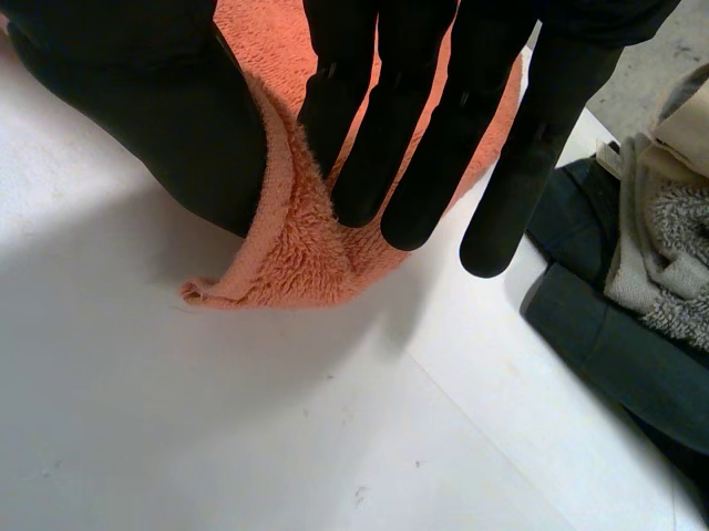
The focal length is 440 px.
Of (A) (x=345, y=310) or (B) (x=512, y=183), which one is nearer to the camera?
(B) (x=512, y=183)

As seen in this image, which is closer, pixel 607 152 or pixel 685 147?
pixel 685 147

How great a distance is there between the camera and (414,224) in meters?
0.125

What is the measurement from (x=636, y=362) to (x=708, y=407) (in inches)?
1.20

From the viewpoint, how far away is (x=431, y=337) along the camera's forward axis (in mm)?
169

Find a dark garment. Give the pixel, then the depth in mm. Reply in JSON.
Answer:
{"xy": [620, 344], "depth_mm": 199}

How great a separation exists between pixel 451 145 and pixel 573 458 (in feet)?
0.462

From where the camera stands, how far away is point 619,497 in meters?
0.181

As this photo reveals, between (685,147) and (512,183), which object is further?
(685,147)

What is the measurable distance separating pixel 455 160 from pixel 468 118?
1.2 cm

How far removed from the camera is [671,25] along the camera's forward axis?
48.7cm

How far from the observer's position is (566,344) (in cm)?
20.4

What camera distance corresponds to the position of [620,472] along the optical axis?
18.7 centimetres

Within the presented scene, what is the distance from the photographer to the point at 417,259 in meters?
0.184

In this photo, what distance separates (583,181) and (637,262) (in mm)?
57

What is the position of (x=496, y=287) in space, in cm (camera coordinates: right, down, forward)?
(6.9, 1.2, 20.6)

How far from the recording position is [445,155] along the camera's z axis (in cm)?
12.3

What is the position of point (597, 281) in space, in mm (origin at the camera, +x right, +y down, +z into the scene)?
(128, 10, 225)
